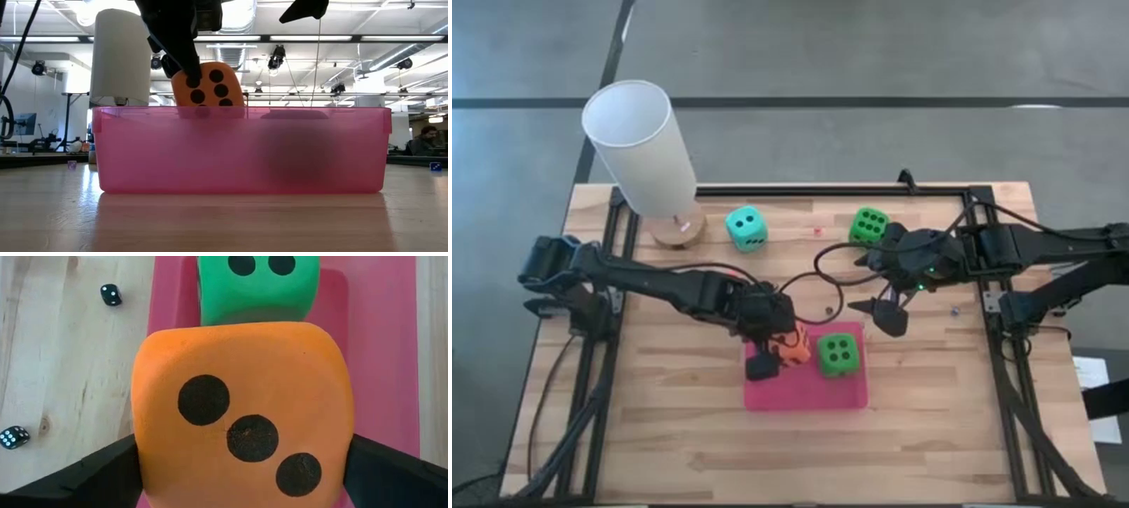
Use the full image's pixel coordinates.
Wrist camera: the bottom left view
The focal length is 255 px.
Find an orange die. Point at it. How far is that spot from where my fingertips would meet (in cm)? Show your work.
Where the fingertips would meet: pixel (243, 438), depth ≈ 11.0 cm
Orange die: pixel (241, 427), depth ≈ 8.4 cm
Ahead = object depth - fingertip depth = 8.4 - 11.0 = -2.6 cm
Right of the fingertips ≈ -0.3 cm
Down from the fingertips ≈ -0.8 cm
Total distance = √(ahead² + right² + down²) = √((-2.6)² + (-0.3)² + (-0.8)²) = 2.7 cm
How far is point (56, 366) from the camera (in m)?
0.216
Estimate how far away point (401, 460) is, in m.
0.074
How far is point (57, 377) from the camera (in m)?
0.215
